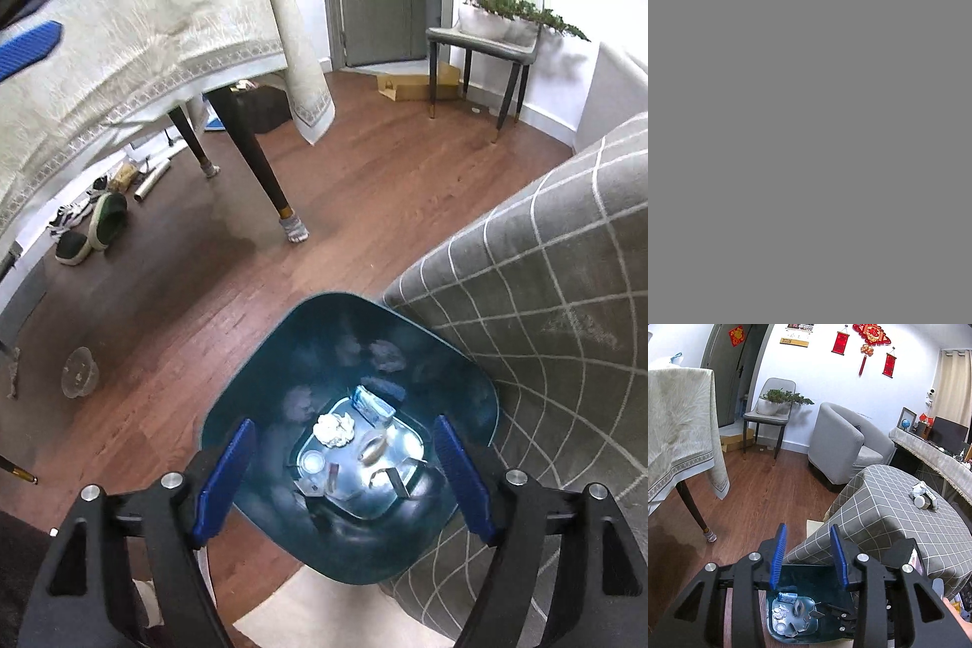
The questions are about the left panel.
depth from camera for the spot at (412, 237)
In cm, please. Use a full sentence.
The depth of the spot at (412, 237) is 70.0 cm.
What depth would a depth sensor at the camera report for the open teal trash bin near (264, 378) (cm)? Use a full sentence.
The open teal trash bin near (264, 378) sits 31.6 cm from the camera.
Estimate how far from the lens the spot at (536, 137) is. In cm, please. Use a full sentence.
The depth at the spot at (536, 137) is 95.3 cm.
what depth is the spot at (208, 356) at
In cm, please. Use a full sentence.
The distance between the lens and the spot at (208, 356) is 61.0 cm.
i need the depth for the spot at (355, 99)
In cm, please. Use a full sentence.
From the viewpoint of this photo, the spot at (355, 99) is 120.6 cm away.
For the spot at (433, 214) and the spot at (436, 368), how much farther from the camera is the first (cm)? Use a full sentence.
Seen from the camera, the spot at (433, 214) lies further off than the spot at (436, 368) by about 44.0 cm.
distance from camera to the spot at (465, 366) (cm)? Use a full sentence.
Along the camera's viewing axis, the spot at (465, 366) is 25.0 cm out.
